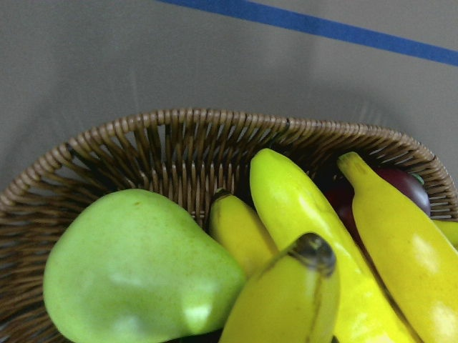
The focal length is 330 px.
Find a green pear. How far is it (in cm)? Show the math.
Location: (136, 274)
Opposite edges: (46, 266), (239, 266)
Apparent span = 239 - 46 = 193 px
Real span: about 8.3 cm
Depth = focal length * real span / apparent span = 330 * 8.3 / 193 = 14.2 cm
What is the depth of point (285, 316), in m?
0.106
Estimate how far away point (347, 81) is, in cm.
22.2
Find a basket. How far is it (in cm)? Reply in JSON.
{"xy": [180, 153], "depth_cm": 18.1}
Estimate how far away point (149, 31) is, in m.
0.177
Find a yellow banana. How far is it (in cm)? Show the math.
Location: (413, 257)
Opposite edges: (374, 264), (436, 226)
Apparent span = sqrt((436 - 374)^2 + (264 - 226)^2) = 73 px
Real span: about 3.1 cm
Depth = focal length * real span / apparent span = 330 * 3.1 / 73 = 14.0 cm
